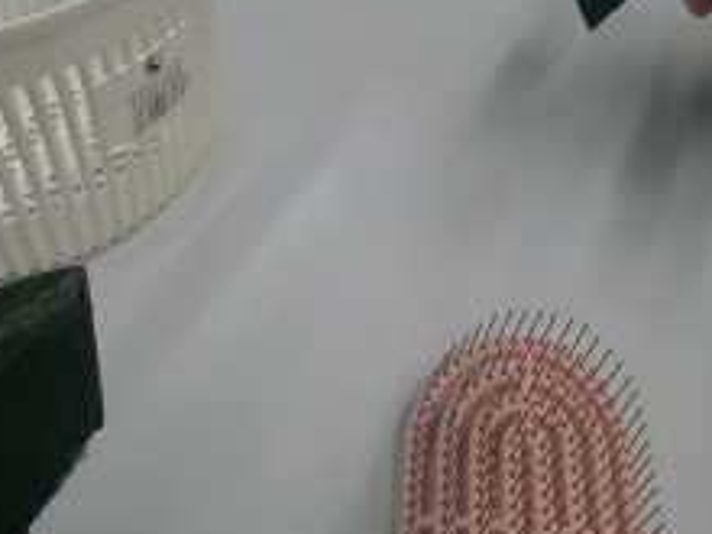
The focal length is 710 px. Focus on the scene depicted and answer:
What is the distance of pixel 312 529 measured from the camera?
208 mm

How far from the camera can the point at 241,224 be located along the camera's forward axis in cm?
28.5

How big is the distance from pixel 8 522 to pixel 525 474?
16.6 cm

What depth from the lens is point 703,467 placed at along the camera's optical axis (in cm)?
22.8

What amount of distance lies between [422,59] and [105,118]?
194 mm

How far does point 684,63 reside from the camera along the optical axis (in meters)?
0.382

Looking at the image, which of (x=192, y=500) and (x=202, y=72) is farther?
(x=202, y=72)

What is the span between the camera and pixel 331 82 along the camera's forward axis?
352 mm

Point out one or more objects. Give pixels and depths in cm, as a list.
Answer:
- hairbrush (535, 483): 20.8 cm

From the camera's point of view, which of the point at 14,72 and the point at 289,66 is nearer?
the point at 14,72

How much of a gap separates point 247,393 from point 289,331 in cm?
2.8

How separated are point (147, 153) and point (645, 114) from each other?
0.245 meters

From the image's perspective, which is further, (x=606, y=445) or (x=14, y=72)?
(x=606, y=445)

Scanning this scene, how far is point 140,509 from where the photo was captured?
0.686 feet

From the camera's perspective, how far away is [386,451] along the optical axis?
0.739ft

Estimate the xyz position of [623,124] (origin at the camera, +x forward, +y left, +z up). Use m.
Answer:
(0.344, -0.133, 0.071)

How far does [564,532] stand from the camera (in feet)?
0.654

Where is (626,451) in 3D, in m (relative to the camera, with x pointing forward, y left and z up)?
(0.221, -0.086, -0.058)
